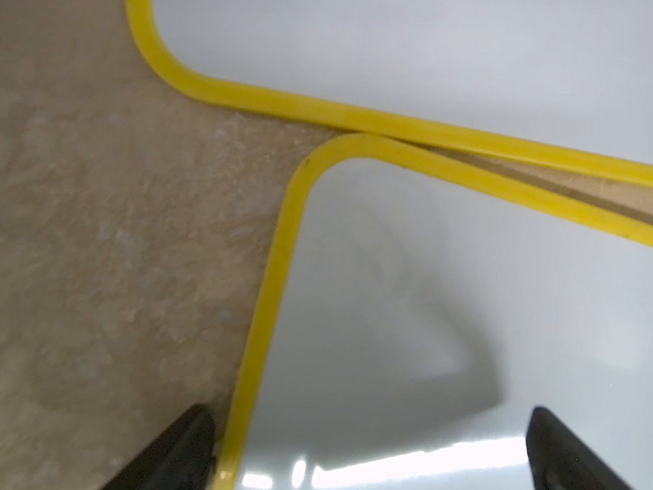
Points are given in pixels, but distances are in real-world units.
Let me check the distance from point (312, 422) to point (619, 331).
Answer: 0.081 m
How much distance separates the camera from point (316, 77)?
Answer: 0.078 m
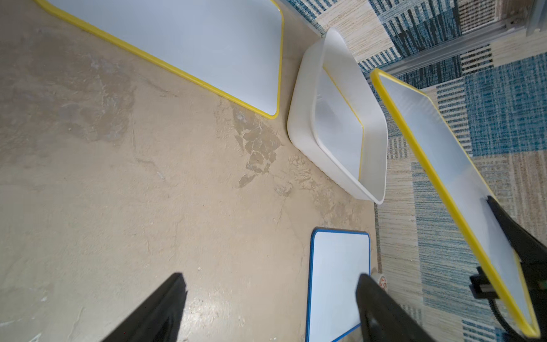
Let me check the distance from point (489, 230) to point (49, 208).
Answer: 0.410 m
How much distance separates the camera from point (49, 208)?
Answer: 0.168 m
